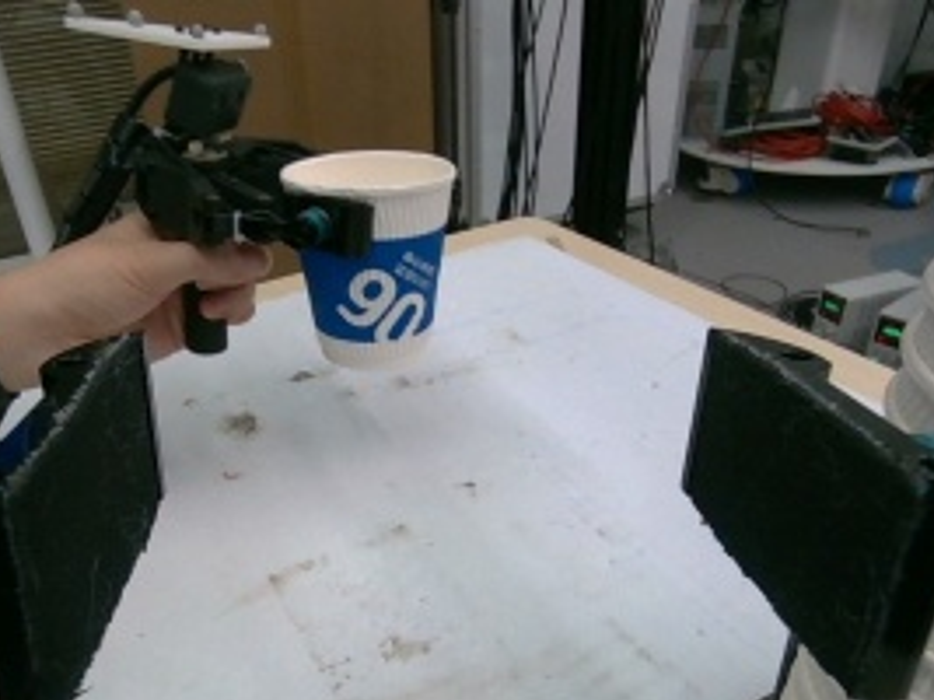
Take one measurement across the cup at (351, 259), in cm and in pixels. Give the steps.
Physical size ~ 6.3 cm
Opposite edges: (302, 259), (439, 259)
Size in the image = 439 - 302 = 137 px
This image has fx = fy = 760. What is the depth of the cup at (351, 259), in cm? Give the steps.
Distance from the camera = focal length * physical size / size in the image = 760 * 6.3 / 137 = 34.9 cm
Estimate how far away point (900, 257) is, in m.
2.290
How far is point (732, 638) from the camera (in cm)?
31.4
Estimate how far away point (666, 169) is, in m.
2.523
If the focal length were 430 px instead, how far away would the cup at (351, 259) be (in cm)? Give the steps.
Distance from the camera = focal length * physical size / size in the image = 430 * 6.3 / 137 = 19.8 cm
